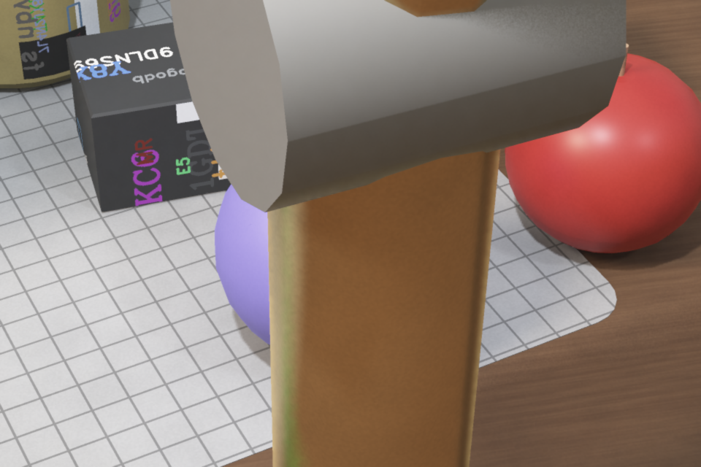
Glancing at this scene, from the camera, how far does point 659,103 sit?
46.2cm

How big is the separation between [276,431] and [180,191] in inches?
8.06

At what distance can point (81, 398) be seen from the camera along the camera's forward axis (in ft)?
1.45

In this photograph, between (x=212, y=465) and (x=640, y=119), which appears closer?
(x=212, y=465)

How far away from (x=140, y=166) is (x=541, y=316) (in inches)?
5.31

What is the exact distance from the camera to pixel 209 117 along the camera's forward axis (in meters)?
0.27

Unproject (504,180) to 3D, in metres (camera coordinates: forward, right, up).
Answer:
(0.523, 0.051, 0.018)

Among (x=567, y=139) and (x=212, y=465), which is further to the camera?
(x=567, y=139)

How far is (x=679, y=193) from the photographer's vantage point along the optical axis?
464 mm

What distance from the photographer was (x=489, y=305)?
18.73 inches

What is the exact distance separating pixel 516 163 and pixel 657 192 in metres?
0.04

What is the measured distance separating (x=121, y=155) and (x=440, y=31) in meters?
0.27

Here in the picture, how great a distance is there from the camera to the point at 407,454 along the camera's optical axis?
11.87 inches

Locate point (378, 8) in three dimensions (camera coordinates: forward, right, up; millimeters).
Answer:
(231, 4, 33)

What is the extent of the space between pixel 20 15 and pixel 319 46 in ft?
1.07

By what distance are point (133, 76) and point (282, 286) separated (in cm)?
22.7

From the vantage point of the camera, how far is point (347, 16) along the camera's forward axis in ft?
0.75

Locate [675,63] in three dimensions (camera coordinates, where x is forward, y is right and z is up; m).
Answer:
(0.578, 0.120, 0.063)

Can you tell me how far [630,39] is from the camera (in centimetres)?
59.0

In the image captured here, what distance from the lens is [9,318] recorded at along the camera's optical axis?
46.8 centimetres

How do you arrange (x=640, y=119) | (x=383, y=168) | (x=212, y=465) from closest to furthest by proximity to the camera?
(x=383, y=168), (x=212, y=465), (x=640, y=119)

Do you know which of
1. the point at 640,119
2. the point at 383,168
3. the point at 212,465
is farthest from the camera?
the point at 640,119

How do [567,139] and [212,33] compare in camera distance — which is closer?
[212,33]
